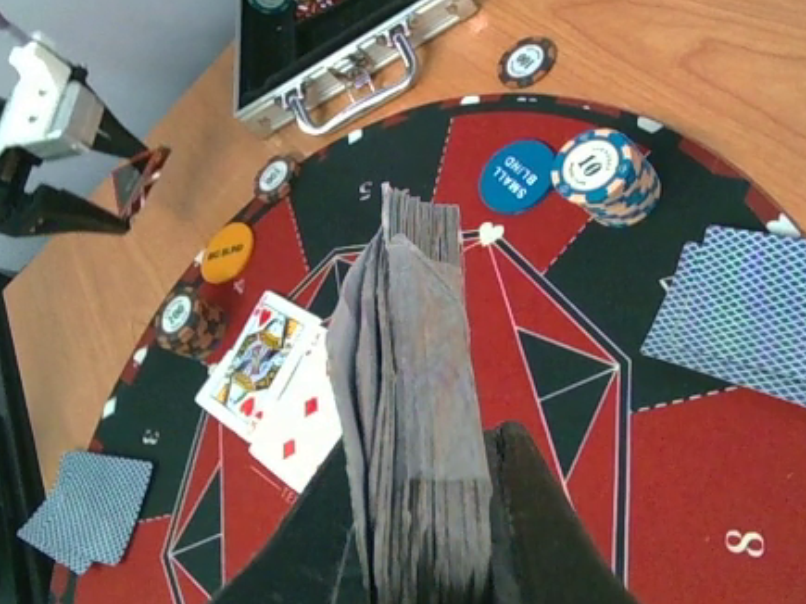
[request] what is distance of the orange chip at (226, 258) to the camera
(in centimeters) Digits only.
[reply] 53
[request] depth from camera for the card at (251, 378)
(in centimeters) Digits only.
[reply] 46
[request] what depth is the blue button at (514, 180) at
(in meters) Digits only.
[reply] 0.42
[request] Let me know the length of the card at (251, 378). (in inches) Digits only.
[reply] 3
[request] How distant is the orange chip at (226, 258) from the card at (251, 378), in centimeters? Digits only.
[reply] 11
